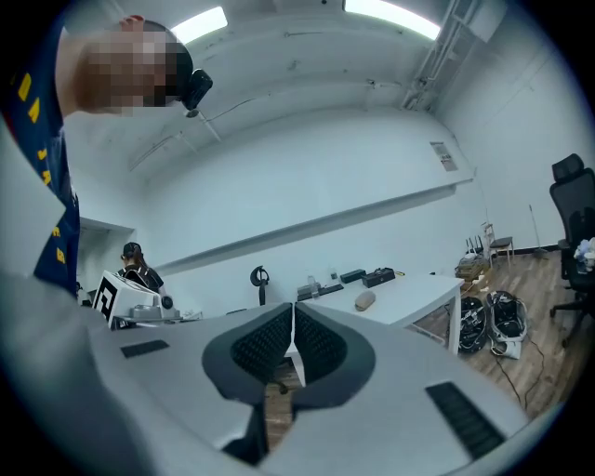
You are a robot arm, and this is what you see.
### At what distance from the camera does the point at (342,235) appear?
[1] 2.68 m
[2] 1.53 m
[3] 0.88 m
[2] 1.53 m

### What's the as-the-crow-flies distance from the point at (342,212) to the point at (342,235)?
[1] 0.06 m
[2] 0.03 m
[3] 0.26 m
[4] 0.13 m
[3] 0.26 m

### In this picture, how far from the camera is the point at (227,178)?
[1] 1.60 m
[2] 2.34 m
[1] 1.60 m

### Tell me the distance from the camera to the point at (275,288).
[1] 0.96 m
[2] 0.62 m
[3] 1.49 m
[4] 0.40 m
[3] 1.49 m

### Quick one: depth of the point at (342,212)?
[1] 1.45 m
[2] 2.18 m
[1] 1.45 m

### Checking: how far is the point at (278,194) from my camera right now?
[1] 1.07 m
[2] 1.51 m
[2] 1.51 m

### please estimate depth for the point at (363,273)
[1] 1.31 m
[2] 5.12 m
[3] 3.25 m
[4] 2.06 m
[1] 1.31 m

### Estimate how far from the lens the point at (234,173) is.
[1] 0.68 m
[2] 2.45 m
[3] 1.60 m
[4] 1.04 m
[3] 1.60 m

